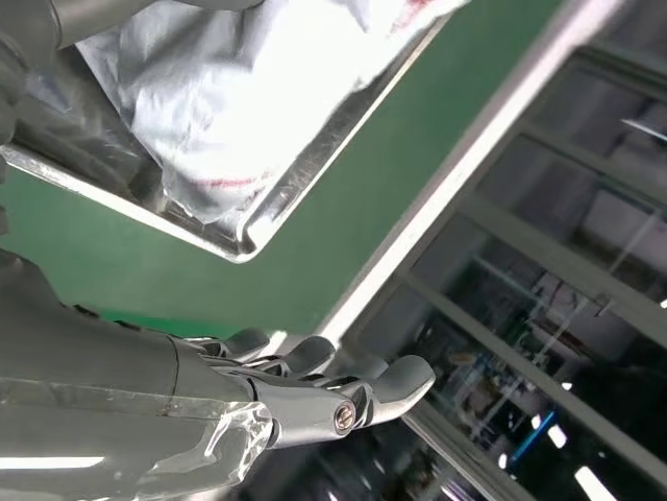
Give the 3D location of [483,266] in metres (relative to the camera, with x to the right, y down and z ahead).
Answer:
(0.840, 0.091, 2.570)

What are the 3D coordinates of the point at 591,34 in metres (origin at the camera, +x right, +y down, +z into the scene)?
(1.372, -1.147, 2.449)

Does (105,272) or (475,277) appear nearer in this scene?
(105,272)

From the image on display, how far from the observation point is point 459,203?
2.56 m

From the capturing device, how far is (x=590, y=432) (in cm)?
215.7

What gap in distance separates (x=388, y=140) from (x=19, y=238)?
39.7 centimetres

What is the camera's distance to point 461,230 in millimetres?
2581

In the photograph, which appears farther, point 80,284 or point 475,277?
point 475,277

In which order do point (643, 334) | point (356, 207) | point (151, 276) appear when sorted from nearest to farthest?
point (151, 276), point (356, 207), point (643, 334)

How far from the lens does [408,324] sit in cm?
262.4

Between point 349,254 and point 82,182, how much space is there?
475 mm

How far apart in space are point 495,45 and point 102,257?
54.4 centimetres

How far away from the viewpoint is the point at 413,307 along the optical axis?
8.598 feet

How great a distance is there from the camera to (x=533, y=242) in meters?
2.38

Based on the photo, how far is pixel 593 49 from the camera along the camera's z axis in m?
2.36

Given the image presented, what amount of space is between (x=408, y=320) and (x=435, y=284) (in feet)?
0.86

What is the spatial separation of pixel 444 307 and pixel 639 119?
1.38 m

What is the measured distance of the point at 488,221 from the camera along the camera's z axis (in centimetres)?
249.0

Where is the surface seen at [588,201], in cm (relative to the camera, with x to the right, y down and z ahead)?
(134.2, -25.6, 242.1)

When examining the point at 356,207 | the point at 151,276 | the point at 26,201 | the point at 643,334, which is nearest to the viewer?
the point at 26,201

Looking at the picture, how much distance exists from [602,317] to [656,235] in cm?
48.7

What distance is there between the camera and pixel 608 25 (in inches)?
96.50

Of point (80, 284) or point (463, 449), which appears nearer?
point (80, 284)
